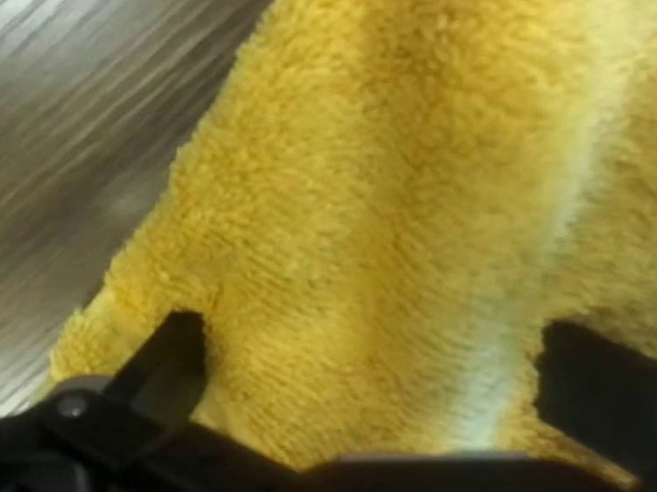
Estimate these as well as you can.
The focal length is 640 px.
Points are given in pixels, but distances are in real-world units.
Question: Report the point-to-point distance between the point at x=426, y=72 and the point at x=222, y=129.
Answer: 1.7 in.

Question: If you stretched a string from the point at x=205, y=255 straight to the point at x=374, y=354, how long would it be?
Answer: 1.7 in.

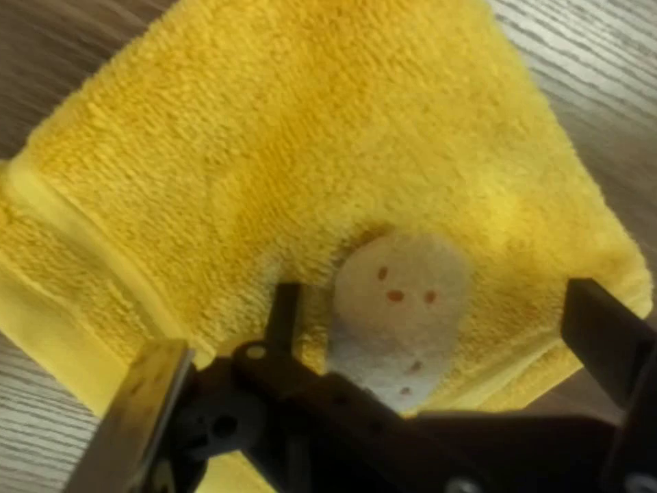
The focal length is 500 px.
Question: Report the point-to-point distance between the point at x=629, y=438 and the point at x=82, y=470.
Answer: 3.4 in.

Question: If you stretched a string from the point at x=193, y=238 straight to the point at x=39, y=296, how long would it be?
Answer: 1.8 in.

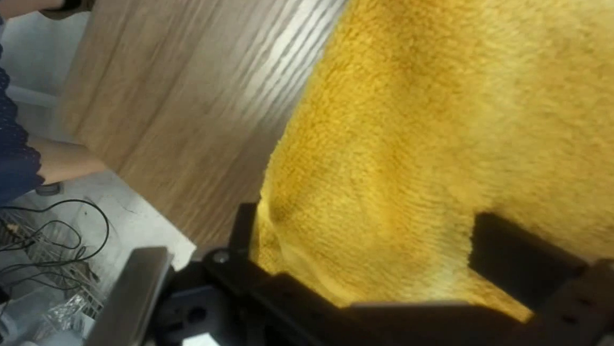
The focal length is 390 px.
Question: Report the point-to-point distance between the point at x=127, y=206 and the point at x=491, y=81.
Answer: 46.0 in.

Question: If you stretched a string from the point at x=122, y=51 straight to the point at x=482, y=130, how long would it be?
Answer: 6.8 in.

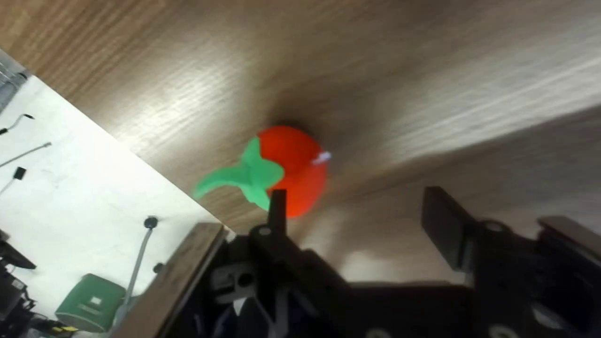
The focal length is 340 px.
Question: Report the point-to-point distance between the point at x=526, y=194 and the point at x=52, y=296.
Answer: 142.6 in.

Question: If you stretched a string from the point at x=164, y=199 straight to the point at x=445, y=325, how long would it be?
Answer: 62.0 in.

